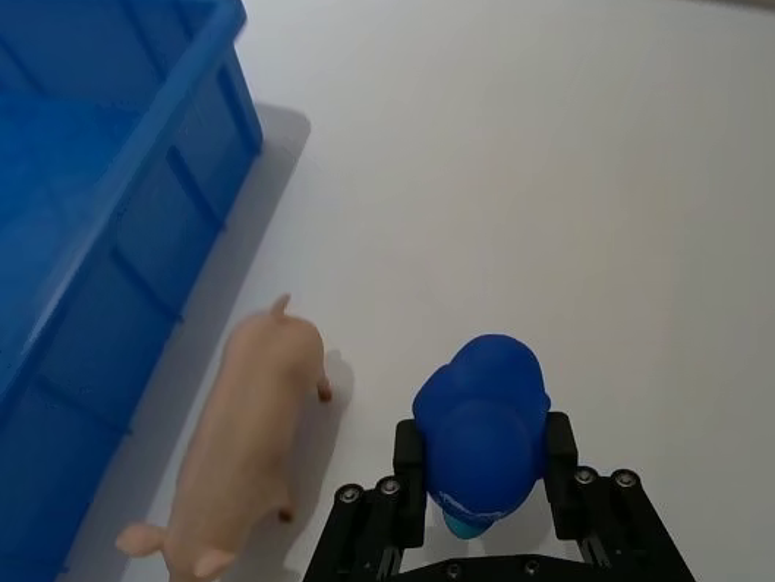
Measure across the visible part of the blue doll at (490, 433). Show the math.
Physical span ~ 3.4 cm
Endpoints: (425, 447), (546, 422)
Span in pixels = sqrt((546 - 425)**2 + (447 - 422)**2) = 124 px
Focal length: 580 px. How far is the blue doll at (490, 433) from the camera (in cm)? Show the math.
Depth = focal length * physical span / span in pixels = 580 * 3.4 / 124 = 15.9 cm
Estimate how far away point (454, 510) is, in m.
0.16
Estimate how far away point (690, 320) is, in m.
0.24
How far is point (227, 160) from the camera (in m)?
0.25
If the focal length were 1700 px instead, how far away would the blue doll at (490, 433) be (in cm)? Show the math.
Depth = focal length * physical span / span in pixels = 1700 * 3.4 / 124 = 46.6 cm
